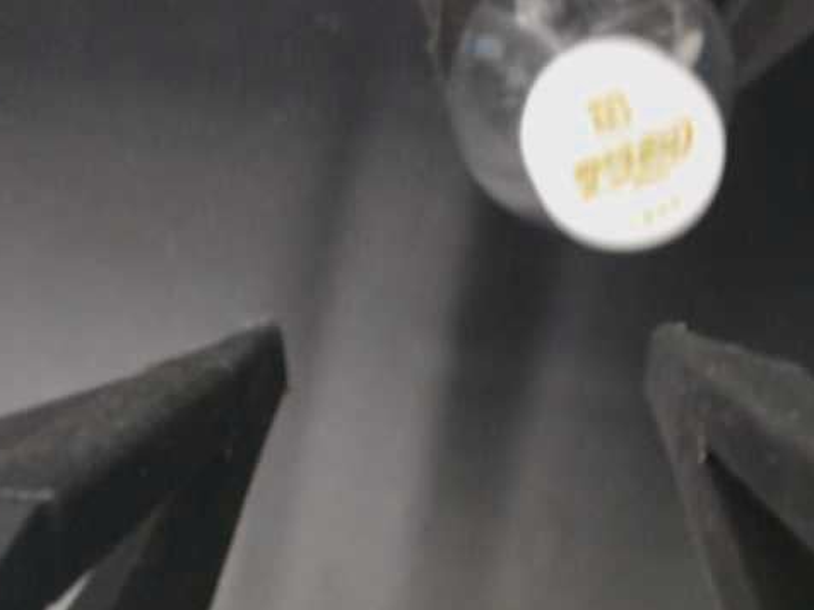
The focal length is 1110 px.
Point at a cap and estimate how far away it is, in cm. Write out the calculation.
Position in the image: (621, 144)
Edges: (569, 48), (674, 236)
Span in the image = sqrt((674 - 569)^2 + (236 - 48)^2) = 215 px
Actual span: about 3.5 cm
Depth = focal length * actual span / span in the image = 1110 * 3.5 / 215 = 18.1 cm
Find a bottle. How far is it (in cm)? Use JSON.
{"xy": [508, 43], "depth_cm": 24.1}
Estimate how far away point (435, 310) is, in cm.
39.4
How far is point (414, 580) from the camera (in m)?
0.421
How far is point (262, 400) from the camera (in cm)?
14.7
